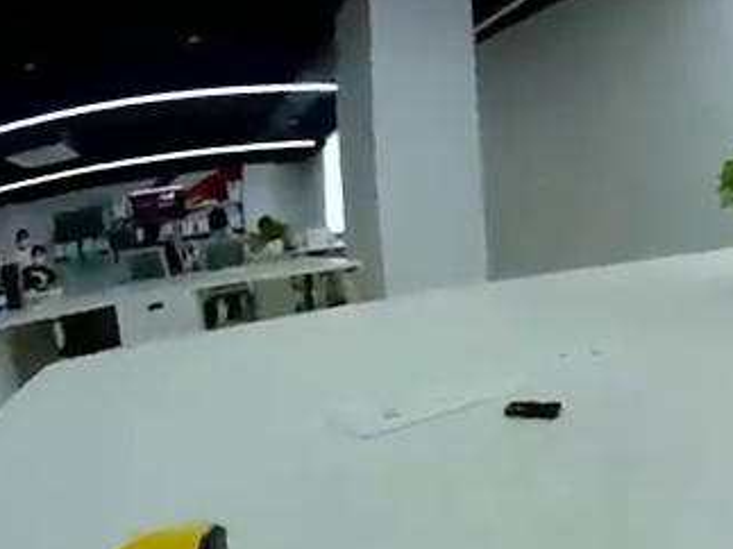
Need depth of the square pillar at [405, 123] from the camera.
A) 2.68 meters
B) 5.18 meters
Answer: A
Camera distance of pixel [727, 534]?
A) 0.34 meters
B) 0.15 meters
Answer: B
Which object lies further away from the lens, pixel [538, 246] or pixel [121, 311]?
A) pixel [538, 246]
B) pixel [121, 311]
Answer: A
